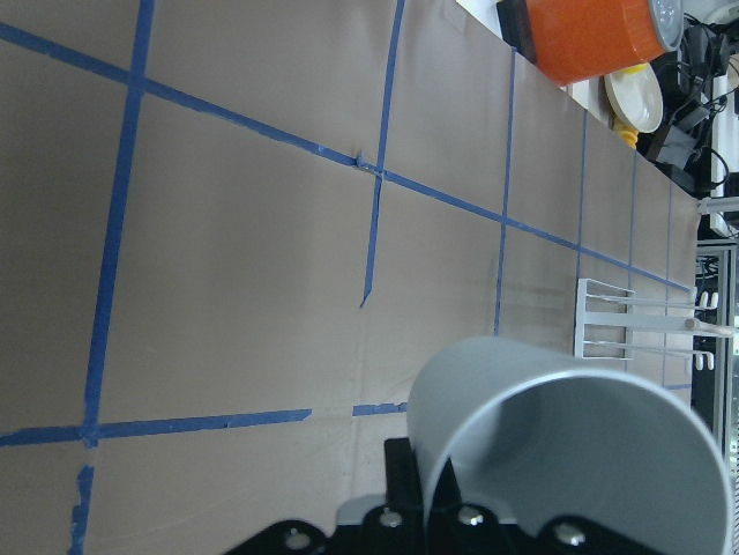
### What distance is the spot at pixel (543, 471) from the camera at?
0.206m.

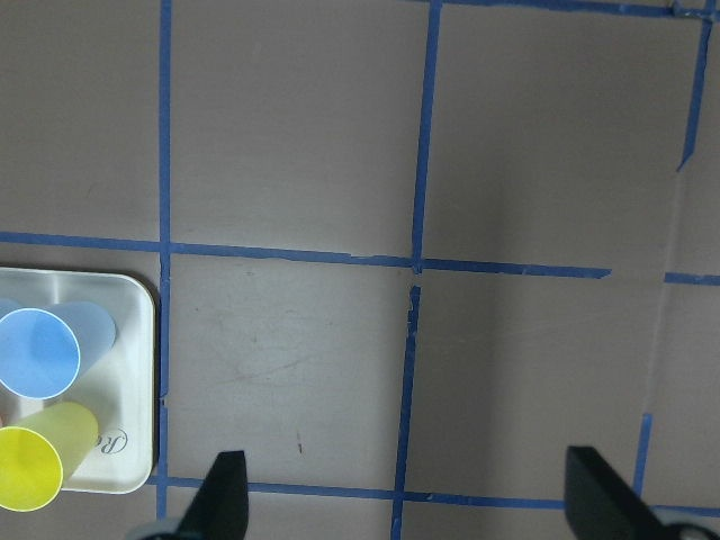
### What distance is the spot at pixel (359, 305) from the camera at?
0.499m.

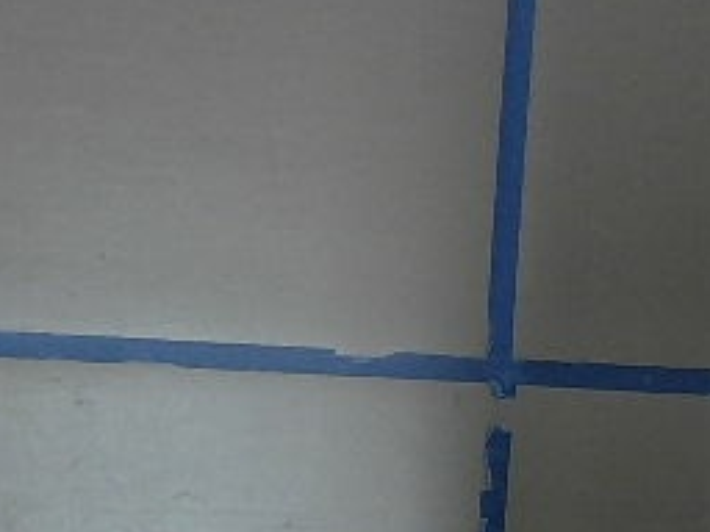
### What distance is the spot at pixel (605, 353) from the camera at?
0.477m.

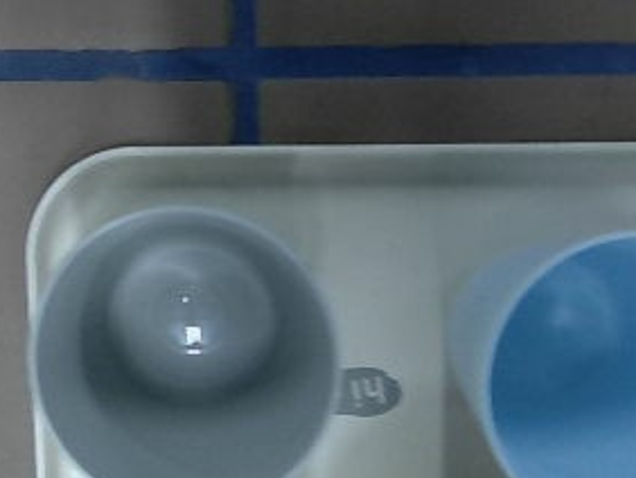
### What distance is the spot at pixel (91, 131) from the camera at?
0.318m.

